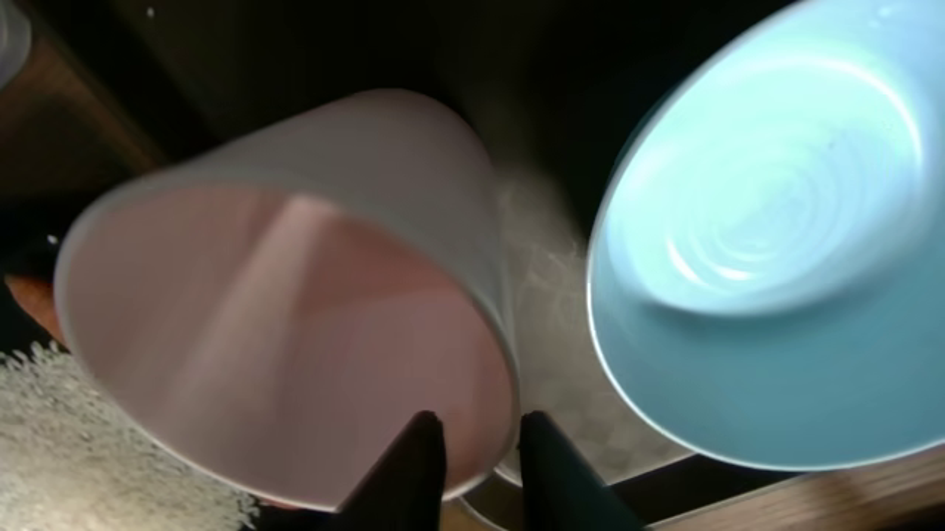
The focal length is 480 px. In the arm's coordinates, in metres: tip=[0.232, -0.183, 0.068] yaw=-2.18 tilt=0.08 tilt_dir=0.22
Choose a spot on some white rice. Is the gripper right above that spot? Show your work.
White rice: at (90, 480)
Where the gripper would land: (471, 435)
Error right in the picture ~ -0.181 m
Error up in the picture ~ -0.111 m
Picture right, in the arm's axes = (cos(yaw), sin(yaw)) = (cos(-2.18), sin(-2.18)) = (-0.572, -0.820)
Picture up, in the arm's axes = (-sin(yaw), cos(yaw)) = (0.820, -0.572)
Move = error right * picture right + error up * picture up = -0.181 * (-0.572, -0.820) + (-0.111) * (0.820, -0.572) = (0.013, 0.212) m
Goal = tip + move = (0.232, -0.183) + (0.013, 0.212) = (0.245, 0.029) m
Length of the move = sqrt(0.013**2 + 0.212**2) = 0.212 m
Lined up (within 0.02 m)? 0.212 >= 0.02, so no
